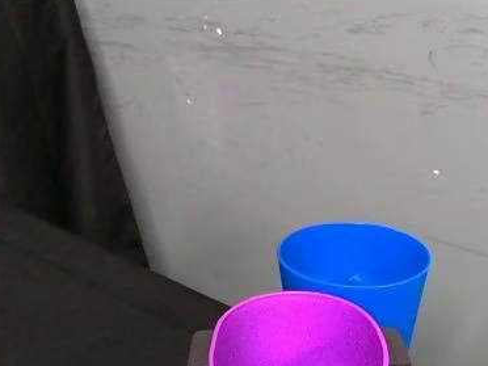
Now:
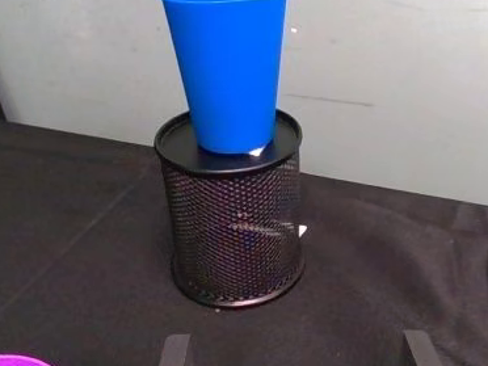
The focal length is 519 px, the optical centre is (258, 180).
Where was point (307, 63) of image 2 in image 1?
[449, 208]
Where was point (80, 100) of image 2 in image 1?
[208, 203]
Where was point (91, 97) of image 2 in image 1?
[218, 203]
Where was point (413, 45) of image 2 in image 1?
out of view
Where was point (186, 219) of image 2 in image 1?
out of view
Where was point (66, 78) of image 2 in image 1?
[196, 181]
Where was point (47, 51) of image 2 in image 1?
[182, 155]
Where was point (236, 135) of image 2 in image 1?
out of view
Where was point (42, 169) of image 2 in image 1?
[143, 334]
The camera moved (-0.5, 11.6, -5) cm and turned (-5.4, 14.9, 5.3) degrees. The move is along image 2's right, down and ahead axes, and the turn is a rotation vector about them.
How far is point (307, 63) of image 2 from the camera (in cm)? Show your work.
Same point in image 1: (449, 208)
Lens distortion: small
Corrected for the turn = (449, 208) rotated by (5.4, -14.9, -5.3) degrees = (306, 148)
Disparity in y = 148 - 63 = 85 px
Pixels from centre = 148 - 180 = -32 px
Depth = (focal length * move down - pixels from centre * move ahead) / disparity = (519 * 11.6 - (-32) * (-5)) / 85 = (6020.4 - 160) / 85 = 5860.4 / 85 = 68.9 cm
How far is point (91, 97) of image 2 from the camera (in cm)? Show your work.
Same point in image 1: (218, 203)
Lens distortion: small
Corrected for the turn = (218, 203) rotated by (5.4, -14.9, -5.3) degrees = (76, 164)
Disparity in y = 164 - 97 = 67 px
Pixels from centre = 164 - 180 = -16 px
Depth = (focal length * move down - pixels from centre * move ahead) / disparity = (519 * 11.6 - (-16) * (-5)) / 67 = (6020.4 - 80) / 67 = 5940.4 / 67 = 88.7 cm
